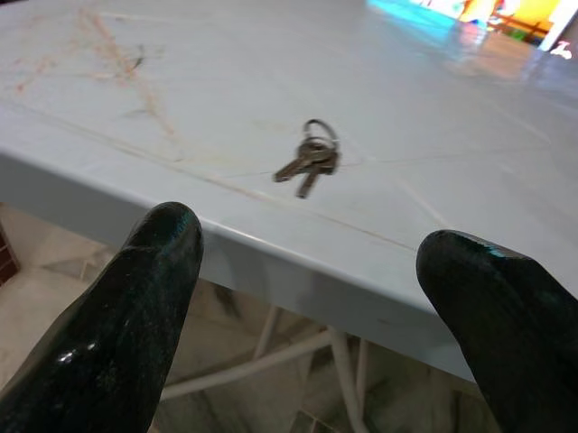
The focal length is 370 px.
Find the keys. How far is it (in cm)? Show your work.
Pixel: (309, 161)
Opposite edges: (296, 151), (333, 173)
Span in pixels = sqrt((333 - 296)**2 + (173 - 151)**2) = 43 px
Real span ~ 2.6 cm
Distance = focal length * real span / span in pixels = 370 * 2.6 / 43 = 22.4 cm
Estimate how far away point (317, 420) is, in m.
0.795
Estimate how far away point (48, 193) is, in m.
0.178
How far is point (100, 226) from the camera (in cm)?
18.3
